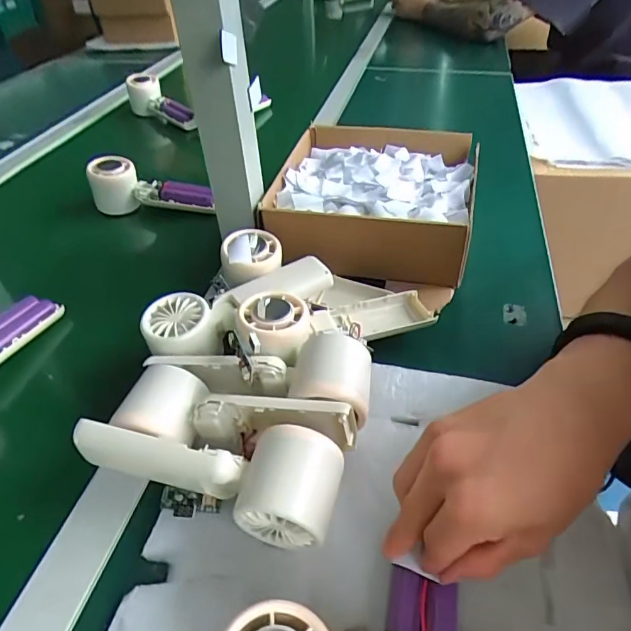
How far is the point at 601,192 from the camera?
2.720 feet

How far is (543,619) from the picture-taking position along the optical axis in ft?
0.828

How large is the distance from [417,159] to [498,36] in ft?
2.849

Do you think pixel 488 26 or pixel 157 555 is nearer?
pixel 157 555

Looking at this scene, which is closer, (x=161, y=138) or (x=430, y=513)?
(x=430, y=513)

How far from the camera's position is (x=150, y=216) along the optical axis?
0.601 m

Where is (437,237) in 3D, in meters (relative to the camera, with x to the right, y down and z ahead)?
(0.111, -0.071, 0.426)

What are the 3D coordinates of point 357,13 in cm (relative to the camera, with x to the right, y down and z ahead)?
(16.3, -115.7, 178.9)

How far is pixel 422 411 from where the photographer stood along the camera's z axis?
0.353 metres

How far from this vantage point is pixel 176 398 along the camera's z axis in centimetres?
32.2

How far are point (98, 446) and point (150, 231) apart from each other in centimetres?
38.0

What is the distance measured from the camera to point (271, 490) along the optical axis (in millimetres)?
256

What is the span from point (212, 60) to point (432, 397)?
1.017ft

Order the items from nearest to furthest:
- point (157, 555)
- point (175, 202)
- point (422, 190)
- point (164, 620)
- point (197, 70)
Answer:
1. point (164, 620)
2. point (157, 555)
3. point (197, 70)
4. point (422, 190)
5. point (175, 202)

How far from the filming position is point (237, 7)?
0.365 meters

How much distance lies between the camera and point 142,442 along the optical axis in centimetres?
28.7

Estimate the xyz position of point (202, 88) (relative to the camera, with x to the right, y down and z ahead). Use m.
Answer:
(-0.092, -0.184, 0.379)

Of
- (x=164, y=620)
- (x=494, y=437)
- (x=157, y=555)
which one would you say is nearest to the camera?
(x=494, y=437)

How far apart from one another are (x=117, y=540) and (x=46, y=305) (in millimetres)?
252

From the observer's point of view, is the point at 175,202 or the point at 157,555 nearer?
the point at 157,555

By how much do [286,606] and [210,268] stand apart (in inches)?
14.61

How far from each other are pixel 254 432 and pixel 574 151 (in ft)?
3.303

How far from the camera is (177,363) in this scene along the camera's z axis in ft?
1.120
